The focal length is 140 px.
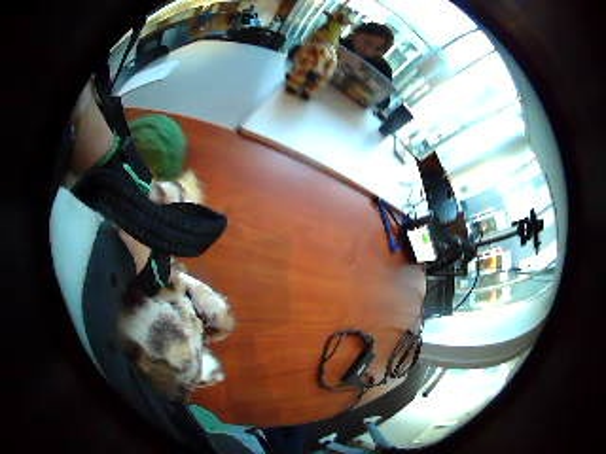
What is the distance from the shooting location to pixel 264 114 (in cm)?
27.5

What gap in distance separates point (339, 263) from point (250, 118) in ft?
1.171

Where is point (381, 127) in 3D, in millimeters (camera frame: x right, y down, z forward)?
(311, -384, 492)

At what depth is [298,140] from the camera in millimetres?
287

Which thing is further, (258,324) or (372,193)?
(372,193)

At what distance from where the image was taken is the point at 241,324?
167 mm

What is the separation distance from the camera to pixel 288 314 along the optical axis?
199 mm

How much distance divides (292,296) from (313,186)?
0.207 meters

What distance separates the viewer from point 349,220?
0.980 ft

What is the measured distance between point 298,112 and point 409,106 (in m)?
1.737

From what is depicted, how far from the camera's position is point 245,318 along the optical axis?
0.565ft

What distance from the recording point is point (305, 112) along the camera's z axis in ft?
1.092

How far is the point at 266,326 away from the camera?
180mm

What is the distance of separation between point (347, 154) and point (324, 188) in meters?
0.131

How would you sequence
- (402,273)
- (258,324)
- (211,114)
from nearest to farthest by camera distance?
1. (258,324)
2. (211,114)
3. (402,273)

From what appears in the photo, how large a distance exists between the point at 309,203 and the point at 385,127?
51.9 cm

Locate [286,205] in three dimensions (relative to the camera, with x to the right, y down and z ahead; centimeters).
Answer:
(-3.7, -2.4, 25.0)

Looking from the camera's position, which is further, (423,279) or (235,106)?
(423,279)

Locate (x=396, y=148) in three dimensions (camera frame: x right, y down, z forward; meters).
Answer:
(0.374, -0.296, 0.500)

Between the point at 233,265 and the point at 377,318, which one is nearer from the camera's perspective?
the point at 233,265

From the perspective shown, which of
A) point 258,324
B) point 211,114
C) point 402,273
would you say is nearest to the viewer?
point 258,324

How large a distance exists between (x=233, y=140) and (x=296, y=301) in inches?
12.51

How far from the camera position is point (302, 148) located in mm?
284
